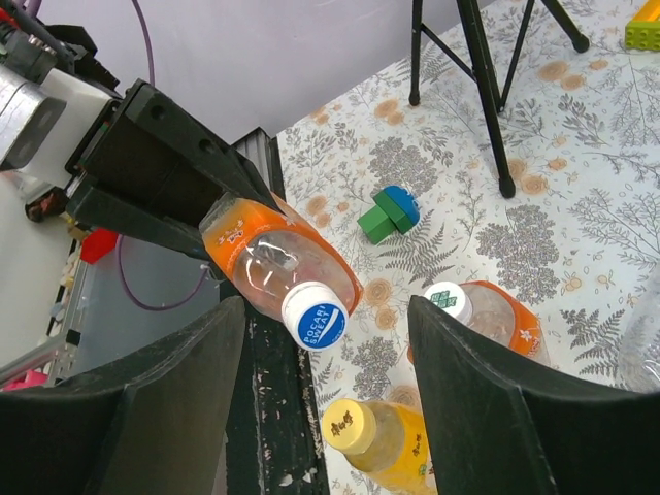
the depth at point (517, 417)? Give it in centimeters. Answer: It's about 6.3cm away.
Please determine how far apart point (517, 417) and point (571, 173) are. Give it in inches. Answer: I'd say 20.2in.
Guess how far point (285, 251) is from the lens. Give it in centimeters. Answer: Around 22.9cm.
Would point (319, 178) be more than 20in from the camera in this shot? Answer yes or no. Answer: yes
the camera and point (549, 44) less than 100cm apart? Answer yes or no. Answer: yes
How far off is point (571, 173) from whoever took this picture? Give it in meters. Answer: Depth: 0.486m.
